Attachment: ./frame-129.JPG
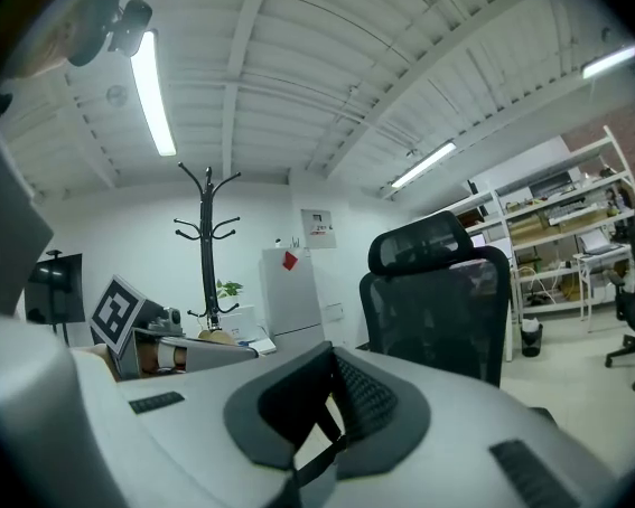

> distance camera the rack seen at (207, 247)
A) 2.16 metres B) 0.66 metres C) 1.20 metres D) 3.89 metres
B
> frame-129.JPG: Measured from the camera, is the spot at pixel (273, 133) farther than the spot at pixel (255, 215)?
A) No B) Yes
A
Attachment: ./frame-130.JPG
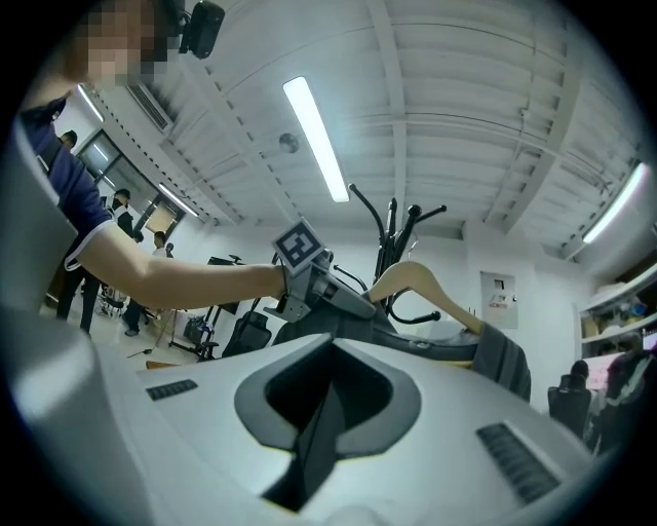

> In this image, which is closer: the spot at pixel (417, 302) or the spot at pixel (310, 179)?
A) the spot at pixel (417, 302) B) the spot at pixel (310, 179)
A
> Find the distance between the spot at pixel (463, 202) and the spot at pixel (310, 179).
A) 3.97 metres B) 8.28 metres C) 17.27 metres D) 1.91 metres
D
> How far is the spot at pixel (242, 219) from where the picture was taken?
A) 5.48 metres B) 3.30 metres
B
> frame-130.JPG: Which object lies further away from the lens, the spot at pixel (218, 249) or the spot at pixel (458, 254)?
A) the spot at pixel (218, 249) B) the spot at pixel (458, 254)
A
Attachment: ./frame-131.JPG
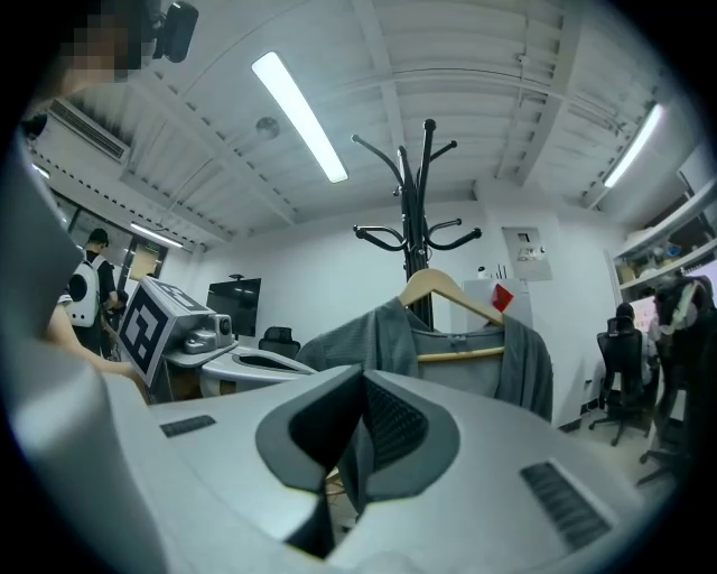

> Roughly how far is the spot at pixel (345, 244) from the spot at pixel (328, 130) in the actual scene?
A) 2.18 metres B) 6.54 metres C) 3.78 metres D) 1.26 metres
D
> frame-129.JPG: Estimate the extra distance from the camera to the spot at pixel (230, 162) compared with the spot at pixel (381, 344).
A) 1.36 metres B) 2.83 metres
A
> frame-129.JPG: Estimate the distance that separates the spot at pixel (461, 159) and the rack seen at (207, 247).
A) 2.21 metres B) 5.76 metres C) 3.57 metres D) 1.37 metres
C
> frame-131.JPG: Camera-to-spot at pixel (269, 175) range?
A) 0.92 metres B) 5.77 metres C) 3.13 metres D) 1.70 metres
D
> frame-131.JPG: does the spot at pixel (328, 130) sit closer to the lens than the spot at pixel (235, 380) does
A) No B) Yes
A
